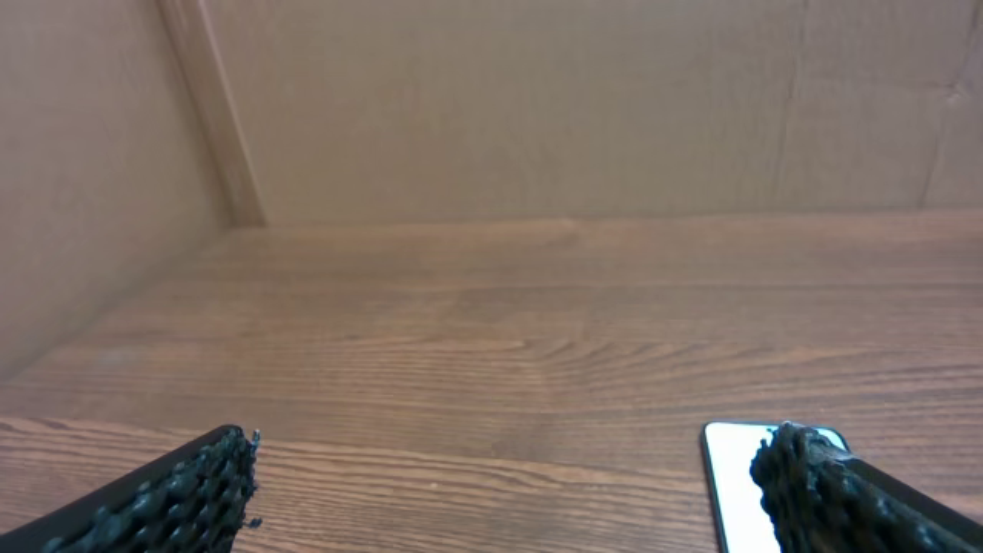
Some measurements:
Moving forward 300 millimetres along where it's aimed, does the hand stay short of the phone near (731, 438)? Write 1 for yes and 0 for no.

0

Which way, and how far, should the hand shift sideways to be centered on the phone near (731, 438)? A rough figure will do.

Right by 0.14 metres

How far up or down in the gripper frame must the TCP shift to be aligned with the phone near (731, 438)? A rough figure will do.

Down by 0.14 metres

